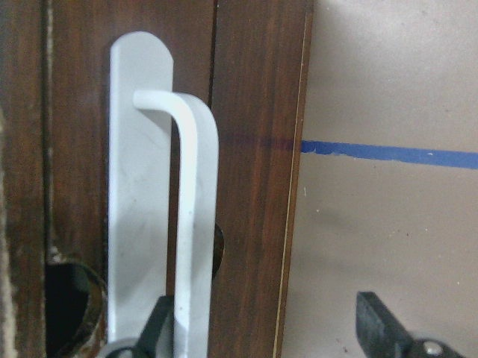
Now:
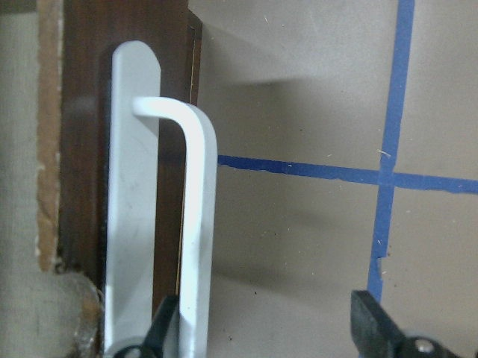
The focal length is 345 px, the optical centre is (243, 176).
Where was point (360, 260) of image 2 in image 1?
out of view
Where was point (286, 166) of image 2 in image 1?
[425, 155]
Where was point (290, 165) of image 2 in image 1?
[430, 153]
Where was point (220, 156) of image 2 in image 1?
[336, 144]
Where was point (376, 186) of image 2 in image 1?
out of view
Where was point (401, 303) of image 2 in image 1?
out of view
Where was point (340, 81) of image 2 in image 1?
out of view
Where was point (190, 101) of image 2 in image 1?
[300, 82]
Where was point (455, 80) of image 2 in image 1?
out of view
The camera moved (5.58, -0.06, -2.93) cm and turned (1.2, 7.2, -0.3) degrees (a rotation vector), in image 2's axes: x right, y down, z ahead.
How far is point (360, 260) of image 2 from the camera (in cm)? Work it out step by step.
Same point in image 1: out of view, so can't triangulate
Depth: about 24.5 cm
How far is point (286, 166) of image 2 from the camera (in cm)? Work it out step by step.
Same point in image 1: (425, 155)
Lens distortion: small
Without the rotation = (425, 155) rotated by (-1.2, -7.2, 0.3) degrees = (373, 164)
Parallax in x = 373 - 286 = 87 px
Pixels from centre = 373 - 243 = 130 px
Depth = (focal length * move right - pixels from centre * move ahead) / parallax = (345 * 5.58 - 130 * (-2.93)) / 87 = (1925.1 - (-380.9)) / 87 = 2306 / 87 = 26.5 cm
